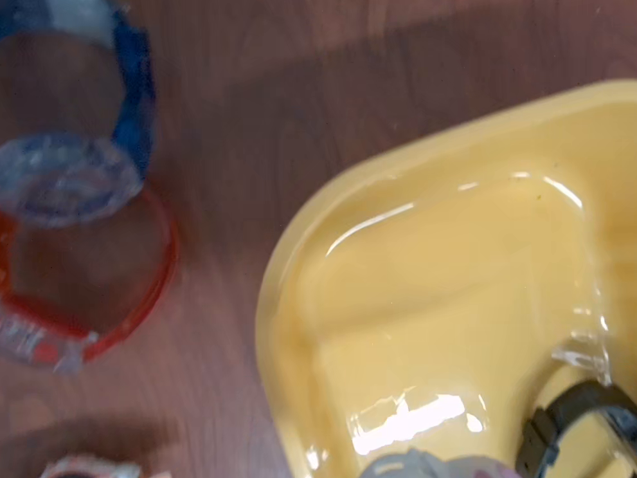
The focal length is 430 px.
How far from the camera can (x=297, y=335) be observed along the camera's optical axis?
184 mm

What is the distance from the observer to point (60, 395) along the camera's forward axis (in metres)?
0.189

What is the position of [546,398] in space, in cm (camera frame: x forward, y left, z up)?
(19.4, -11.1, -7.2)

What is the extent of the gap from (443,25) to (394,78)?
2.9cm

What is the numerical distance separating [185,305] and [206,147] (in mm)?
62

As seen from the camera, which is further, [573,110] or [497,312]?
[497,312]

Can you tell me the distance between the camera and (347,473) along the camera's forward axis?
7.57 inches

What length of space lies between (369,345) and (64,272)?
0.130m

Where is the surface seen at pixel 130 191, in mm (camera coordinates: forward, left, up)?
(158, 64, 14)

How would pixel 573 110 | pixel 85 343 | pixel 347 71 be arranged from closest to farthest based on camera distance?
pixel 573 110 < pixel 85 343 < pixel 347 71

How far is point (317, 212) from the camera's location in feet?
0.418

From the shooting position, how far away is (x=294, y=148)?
18.6 centimetres

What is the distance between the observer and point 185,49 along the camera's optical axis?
0.184 meters

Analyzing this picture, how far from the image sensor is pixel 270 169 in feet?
0.612

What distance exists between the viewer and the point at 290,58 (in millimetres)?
185

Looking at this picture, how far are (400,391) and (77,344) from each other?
0.132 metres

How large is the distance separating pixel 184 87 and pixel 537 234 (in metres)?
0.161

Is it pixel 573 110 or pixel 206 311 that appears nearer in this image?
pixel 573 110

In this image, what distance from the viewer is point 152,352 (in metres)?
0.189

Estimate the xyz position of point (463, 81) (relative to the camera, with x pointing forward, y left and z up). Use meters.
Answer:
(0.187, -0.063, 0.063)

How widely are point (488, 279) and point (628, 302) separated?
0.066 m

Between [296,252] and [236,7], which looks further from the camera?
[236,7]

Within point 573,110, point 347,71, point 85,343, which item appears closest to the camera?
point 573,110
